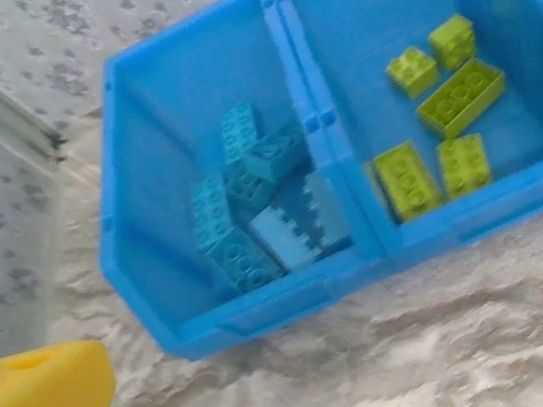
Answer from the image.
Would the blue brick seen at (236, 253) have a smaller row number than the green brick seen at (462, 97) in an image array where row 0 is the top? no
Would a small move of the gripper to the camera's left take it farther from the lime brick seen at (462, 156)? yes
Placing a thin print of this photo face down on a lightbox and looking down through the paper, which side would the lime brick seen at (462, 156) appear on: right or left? left
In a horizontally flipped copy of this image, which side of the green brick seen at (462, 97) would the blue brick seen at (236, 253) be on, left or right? right
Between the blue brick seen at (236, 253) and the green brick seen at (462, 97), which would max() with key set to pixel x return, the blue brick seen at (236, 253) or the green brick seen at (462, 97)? the green brick
